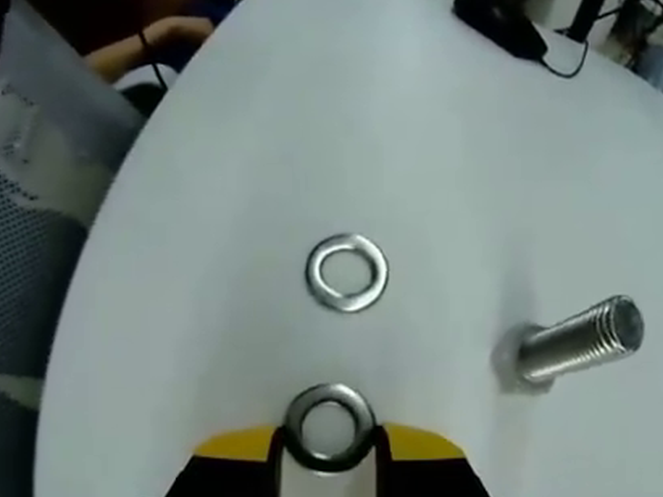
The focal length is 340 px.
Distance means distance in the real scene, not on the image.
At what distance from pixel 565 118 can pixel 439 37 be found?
0.127 m

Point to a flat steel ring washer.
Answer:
[331,423]

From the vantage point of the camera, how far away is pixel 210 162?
0.179 meters

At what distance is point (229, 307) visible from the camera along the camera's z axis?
141 mm

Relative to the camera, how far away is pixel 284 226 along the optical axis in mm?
159

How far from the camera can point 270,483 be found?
72 mm

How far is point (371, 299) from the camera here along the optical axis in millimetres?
142

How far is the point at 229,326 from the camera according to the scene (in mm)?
137

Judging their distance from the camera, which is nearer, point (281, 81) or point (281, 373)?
point (281, 373)

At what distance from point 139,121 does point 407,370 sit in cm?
24.3

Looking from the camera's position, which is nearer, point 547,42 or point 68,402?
point 68,402

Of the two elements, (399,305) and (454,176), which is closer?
(399,305)

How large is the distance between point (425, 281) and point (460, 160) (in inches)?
3.13

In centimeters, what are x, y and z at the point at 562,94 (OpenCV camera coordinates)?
(20.2, -13.9, 22.7)

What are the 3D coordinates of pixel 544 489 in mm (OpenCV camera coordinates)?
(98, 104, 102)

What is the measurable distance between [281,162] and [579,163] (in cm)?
20.0

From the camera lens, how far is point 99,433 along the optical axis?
0.112 metres

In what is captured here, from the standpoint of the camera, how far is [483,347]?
0.437ft
